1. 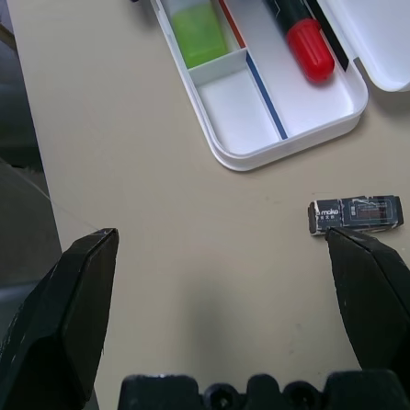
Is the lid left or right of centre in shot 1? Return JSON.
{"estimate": "right"}

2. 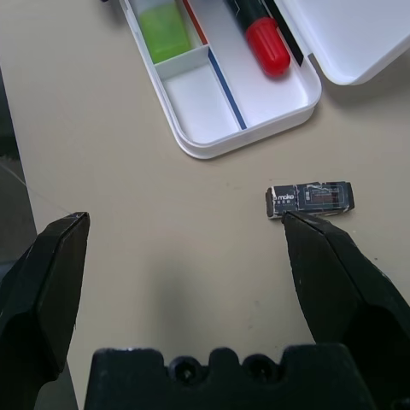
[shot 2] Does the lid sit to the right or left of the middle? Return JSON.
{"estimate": "right"}

